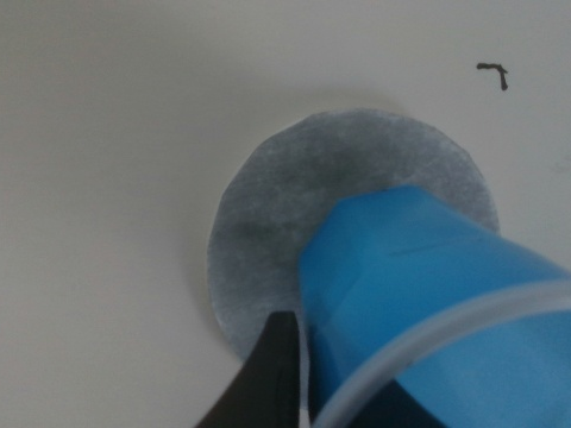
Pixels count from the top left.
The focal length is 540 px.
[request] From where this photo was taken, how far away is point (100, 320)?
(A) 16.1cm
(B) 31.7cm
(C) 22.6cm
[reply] A
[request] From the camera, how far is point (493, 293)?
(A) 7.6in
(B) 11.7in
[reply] A
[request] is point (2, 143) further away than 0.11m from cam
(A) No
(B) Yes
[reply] B
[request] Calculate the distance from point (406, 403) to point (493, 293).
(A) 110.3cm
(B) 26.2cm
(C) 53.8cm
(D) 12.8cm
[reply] D
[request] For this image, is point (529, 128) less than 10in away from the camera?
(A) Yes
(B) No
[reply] A
